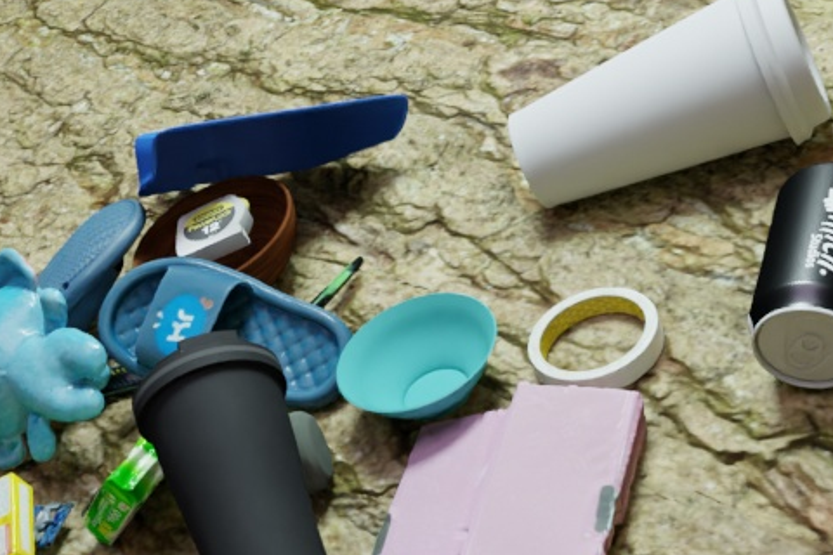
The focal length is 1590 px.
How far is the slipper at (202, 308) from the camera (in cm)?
122.7
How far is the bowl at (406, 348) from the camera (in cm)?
115.0
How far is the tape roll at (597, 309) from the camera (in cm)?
112.2
